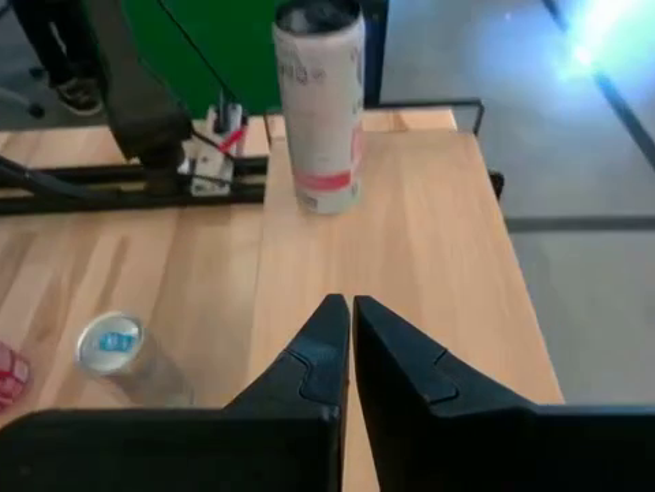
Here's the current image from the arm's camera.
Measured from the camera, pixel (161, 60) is 1.421 m away.
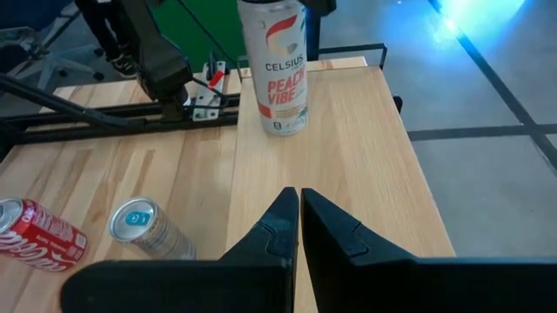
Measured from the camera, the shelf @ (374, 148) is 0.309 m away.
